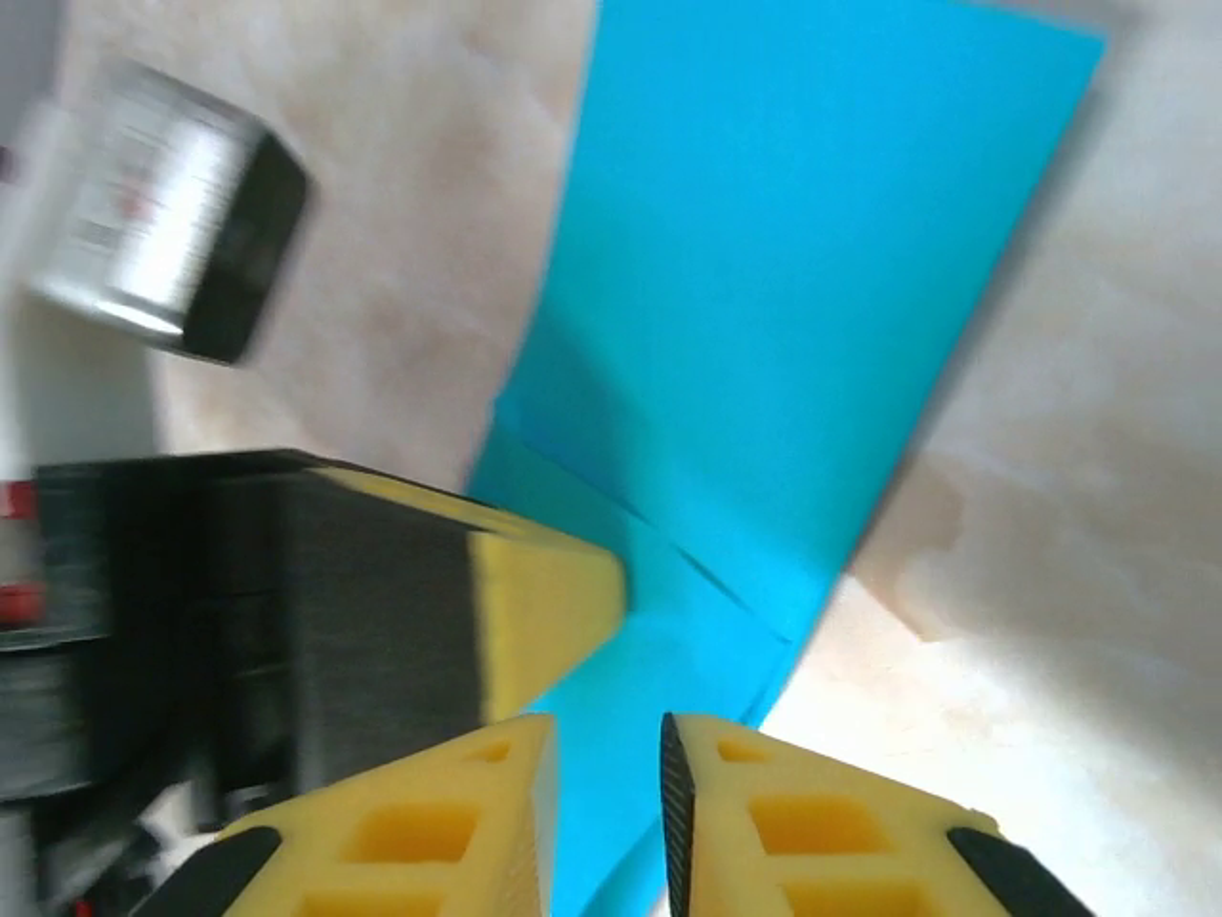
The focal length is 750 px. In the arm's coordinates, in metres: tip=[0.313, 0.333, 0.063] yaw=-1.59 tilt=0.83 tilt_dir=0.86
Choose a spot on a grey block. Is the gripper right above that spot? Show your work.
Grey block: at (165, 211)
Going straight down, the gripper lands at: (808, 672)
Error right in the image ≈ -0.073 m
Error up in the image ≈ 0.079 m
Image right, in the arm's axes = (cos(yaw), sin(yaw)) = (cos(-1.59), sin(-1.59)) = (-0.019, -1.000)
Image up, in the arm's axes = (-sin(yaw), cos(yaw)) = (1.000, -0.019)
Move = error right * image right + error up * image up = -0.073 * (-0.019, -1.000) + 0.079 * (1.000, -0.019) = (0.080, 0.071) m
Goal = tip + move = (0.313, 0.333) + (0.080, 0.071) = (0.393, 0.404) m
Distance to move = sqrt(0.080^2 + 0.071^2) = 0.107 m
Lined up (within 0.02 m)? 0.107 >= 0.02, so no
